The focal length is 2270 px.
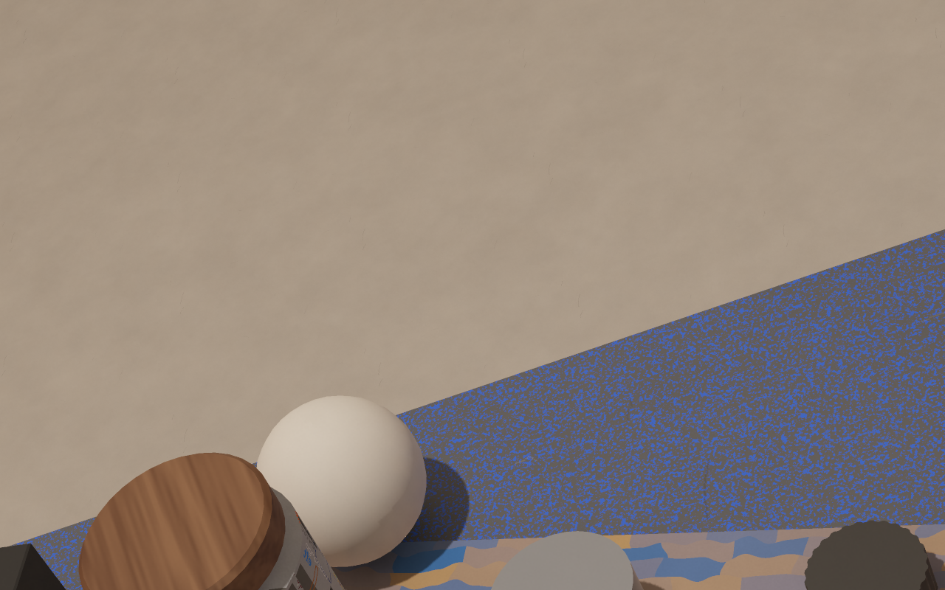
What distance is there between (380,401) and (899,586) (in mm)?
1248

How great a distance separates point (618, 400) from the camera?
2.998ft

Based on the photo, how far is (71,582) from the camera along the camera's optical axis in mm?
949

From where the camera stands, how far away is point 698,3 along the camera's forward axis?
7.391 ft

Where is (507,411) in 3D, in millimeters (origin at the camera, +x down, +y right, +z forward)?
(48, 14, 931)

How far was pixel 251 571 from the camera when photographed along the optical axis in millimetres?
716

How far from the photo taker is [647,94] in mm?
2180

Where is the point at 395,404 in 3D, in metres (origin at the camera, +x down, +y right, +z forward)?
(0.097, -0.068, 1.996)

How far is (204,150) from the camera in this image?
7.762 ft

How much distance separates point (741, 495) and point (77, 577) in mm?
286

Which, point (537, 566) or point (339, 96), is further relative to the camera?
point (339, 96)

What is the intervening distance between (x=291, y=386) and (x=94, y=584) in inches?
52.44

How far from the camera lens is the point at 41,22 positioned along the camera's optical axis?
8.732ft

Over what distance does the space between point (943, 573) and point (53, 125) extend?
1835mm

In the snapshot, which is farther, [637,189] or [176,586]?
[637,189]

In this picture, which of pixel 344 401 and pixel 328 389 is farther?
pixel 328 389

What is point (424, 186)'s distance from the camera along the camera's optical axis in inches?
86.51

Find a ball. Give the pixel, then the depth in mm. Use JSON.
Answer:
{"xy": [347, 476], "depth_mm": 852}
